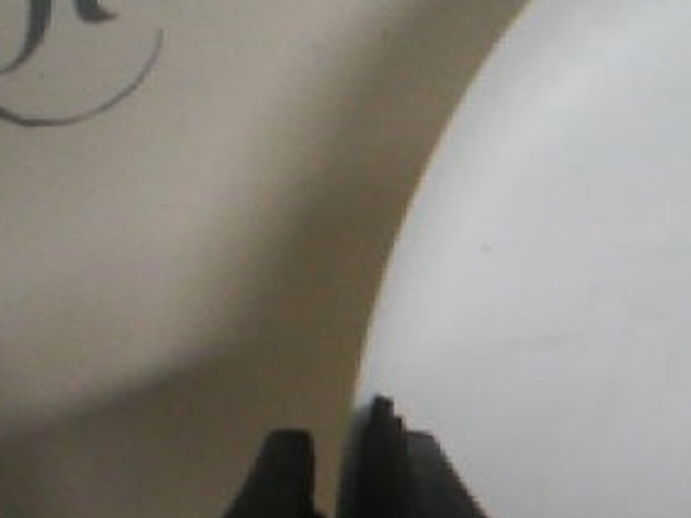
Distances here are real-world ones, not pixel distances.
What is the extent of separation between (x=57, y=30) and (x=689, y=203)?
95 millimetres

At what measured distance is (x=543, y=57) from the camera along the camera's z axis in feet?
0.563

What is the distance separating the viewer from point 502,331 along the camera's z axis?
167mm

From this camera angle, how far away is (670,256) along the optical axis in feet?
0.582

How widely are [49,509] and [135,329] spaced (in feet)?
0.079

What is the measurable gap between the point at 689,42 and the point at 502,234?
43 millimetres

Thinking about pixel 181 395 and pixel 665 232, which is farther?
pixel 665 232

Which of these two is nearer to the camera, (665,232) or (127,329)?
(127,329)

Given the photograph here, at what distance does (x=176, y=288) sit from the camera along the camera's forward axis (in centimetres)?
15.4

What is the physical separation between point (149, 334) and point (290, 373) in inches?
0.75

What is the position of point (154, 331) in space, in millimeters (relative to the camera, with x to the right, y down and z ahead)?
(-24, 9, 153)

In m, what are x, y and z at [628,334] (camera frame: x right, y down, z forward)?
(0.041, 0.011, 0.174)

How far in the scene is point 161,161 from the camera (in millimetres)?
157

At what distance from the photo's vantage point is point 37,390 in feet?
0.484

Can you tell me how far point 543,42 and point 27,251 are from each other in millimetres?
78

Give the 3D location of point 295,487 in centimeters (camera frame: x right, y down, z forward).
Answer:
(-0.5, 2.1, 11.1)

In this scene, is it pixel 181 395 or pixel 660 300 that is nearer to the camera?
pixel 181 395

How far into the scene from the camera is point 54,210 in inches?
6.00

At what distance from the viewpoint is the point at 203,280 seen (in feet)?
0.509

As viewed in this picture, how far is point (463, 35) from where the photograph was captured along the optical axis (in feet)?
0.568

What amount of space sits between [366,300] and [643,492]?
50 mm
